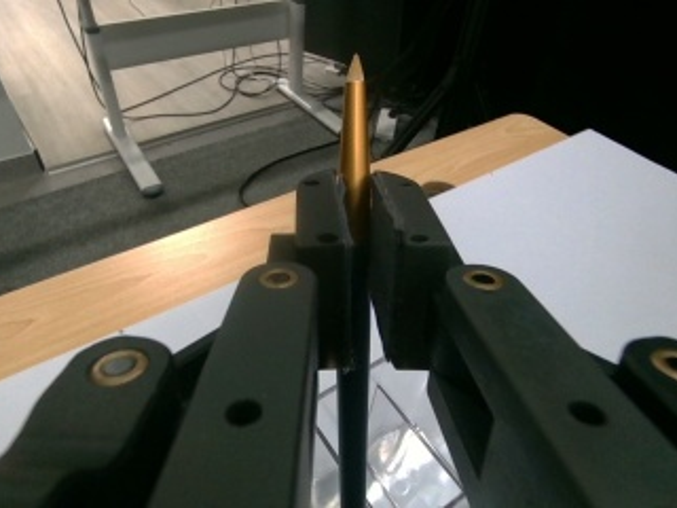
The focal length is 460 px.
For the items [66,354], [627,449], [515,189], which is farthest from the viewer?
[515,189]

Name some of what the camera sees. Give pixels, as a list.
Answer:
- thin pen [356, 138]

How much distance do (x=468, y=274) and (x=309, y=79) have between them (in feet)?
7.22

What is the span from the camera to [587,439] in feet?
0.17

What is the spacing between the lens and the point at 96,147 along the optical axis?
5.386 feet

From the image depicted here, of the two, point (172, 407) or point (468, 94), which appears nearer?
point (172, 407)

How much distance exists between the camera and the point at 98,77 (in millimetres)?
1462

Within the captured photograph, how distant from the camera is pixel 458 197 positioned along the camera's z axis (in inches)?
18.61

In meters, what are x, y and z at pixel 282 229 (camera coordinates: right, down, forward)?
(-0.055, -0.024, 0.449)

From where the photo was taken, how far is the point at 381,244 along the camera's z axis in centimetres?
9.9

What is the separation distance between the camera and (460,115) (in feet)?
5.16

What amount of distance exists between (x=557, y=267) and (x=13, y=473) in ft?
1.40

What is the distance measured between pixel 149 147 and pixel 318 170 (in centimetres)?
63.1

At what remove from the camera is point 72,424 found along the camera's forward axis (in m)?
0.05

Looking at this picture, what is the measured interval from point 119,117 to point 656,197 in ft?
5.19

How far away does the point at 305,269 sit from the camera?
0.08 metres

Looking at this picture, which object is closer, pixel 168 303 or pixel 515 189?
pixel 168 303

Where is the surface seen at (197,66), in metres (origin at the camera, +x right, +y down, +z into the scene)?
(-0.678, -0.902, 2.189)
